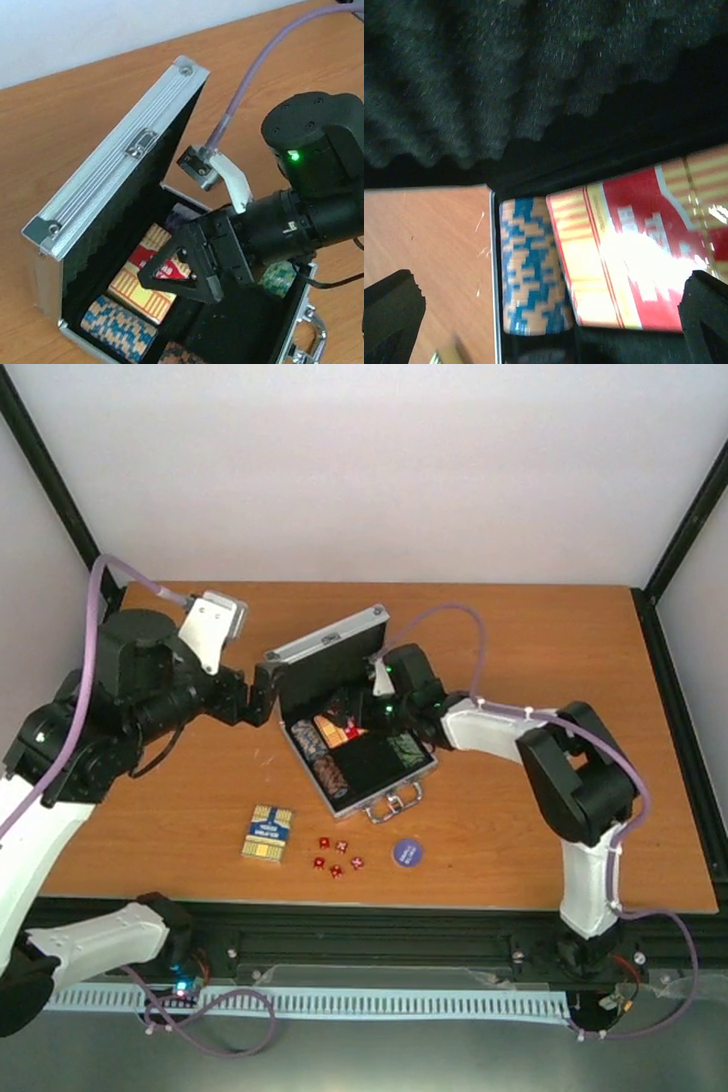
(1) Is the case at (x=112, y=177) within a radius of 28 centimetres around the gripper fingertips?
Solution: Yes.
